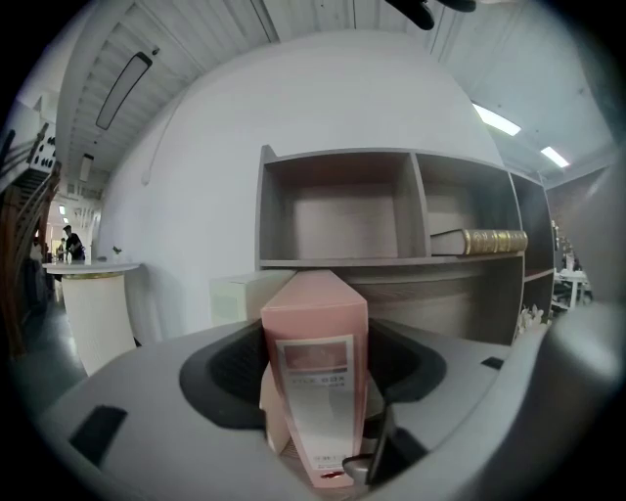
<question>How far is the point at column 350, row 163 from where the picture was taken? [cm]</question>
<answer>In this image, the depth of the point at column 350, row 163 is roughly 28.4 cm.</answer>
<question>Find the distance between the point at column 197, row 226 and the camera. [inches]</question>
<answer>The estimated depth of the point at column 197, row 226 from the camera is 18.8 in.</answer>
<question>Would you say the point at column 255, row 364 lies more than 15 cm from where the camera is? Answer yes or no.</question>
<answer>No.</answer>
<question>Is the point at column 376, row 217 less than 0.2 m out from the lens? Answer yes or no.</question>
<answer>No.</answer>
